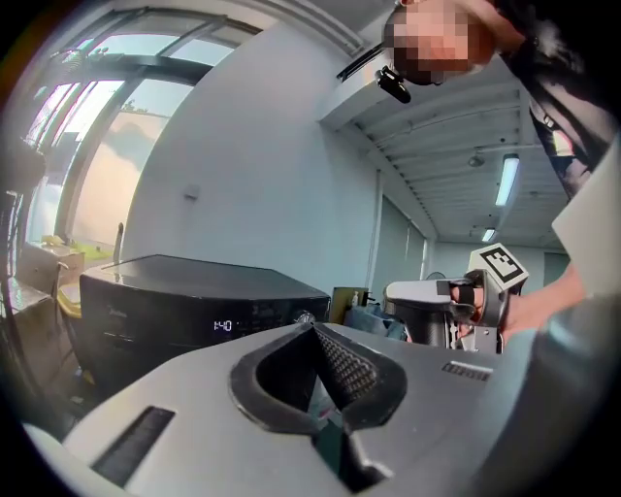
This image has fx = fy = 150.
The direct distance between the spot at pixel (278, 187) and the white wall at pixel (261, 175) works out to 6.6 in.
The image puts the white wall at pixel (261, 175) at a depth of 39.9 in.
The depth of the spot at pixel (248, 129) is 35.9 in.
Measured from the camera, the closer of the spot at pixel (384, 254) and the spot at pixel (332, 294) is the spot at pixel (332, 294).
The spot at pixel (278, 187) has a depth from the camera of 43.4 in.
